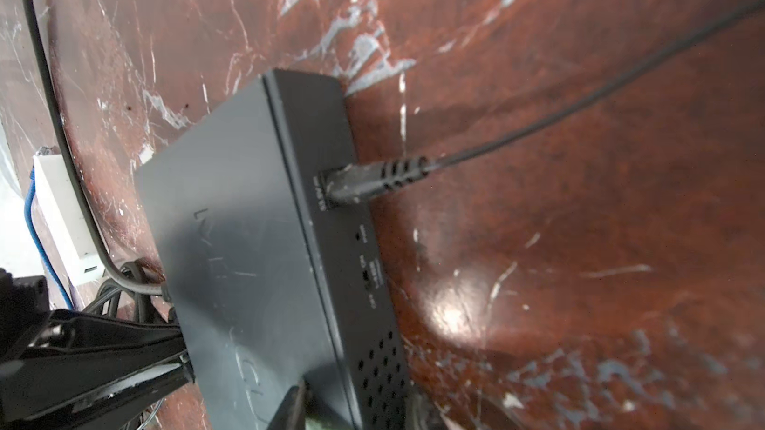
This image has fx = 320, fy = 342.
How far does the camera sit from the black adapter block at pixel <274, 270>?
Answer:
0.088 m
to reach the black adapter block at pixel <274, 270> do the jaws go right? (Y/N)
Answer:
N
Work out whether, in its camera frame, the gripper shifts up or down to point straight at the black adapter block at pixel <274, 270>.
Answer:
up
